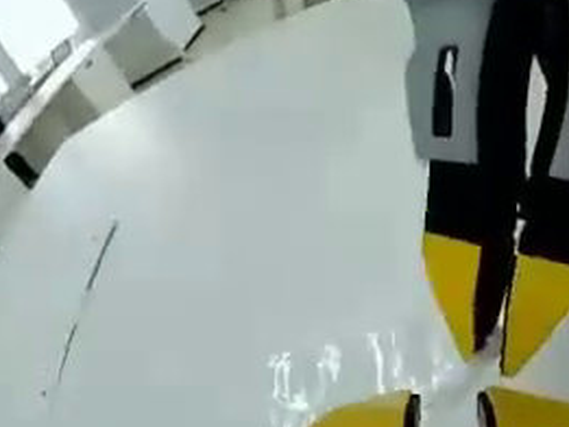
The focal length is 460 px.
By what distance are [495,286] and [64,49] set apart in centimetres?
510.4

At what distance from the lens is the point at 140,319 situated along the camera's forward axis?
1.524 ft

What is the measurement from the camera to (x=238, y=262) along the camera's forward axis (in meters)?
0.429

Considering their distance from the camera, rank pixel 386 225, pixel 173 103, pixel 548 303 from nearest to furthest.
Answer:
pixel 548 303, pixel 386 225, pixel 173 103

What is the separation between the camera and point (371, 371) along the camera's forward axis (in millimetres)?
281

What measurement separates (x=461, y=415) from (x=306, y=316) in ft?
0.463

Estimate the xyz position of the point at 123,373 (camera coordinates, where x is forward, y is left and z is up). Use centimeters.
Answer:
(42.8, 17.1, -15.6)

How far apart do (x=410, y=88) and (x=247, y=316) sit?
11.09 inches

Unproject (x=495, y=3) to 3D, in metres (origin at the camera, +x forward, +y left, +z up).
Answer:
(0.109, -0.055, 0.059)

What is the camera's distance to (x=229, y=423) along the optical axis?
0.320m

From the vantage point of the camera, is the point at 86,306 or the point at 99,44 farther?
the point at 99,44

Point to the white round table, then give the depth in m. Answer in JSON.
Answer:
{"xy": [212, 197], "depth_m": 0.530}

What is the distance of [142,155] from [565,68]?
28.69 inches

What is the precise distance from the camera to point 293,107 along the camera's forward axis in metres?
0.566

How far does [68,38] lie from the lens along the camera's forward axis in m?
4.233

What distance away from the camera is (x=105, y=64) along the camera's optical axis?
3.221m

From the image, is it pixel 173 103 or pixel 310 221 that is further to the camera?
pixel 173 103

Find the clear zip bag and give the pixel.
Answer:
(341,369)

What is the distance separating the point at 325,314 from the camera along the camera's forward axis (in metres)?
0.332
